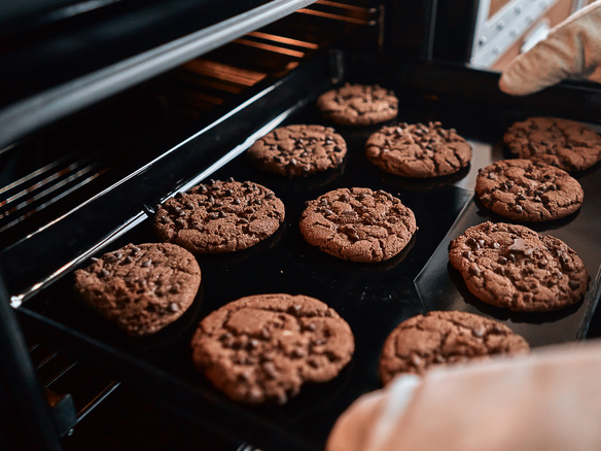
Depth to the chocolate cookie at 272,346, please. 380 millimeters
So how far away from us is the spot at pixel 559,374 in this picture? 254 millimeters
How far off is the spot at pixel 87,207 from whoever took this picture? 451 millimeters
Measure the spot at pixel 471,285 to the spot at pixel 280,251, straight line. 124 millimeters
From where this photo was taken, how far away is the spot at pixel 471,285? 438 millimeters
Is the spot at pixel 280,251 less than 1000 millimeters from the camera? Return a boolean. True
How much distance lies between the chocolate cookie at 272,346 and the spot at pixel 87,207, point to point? 156 millimeters
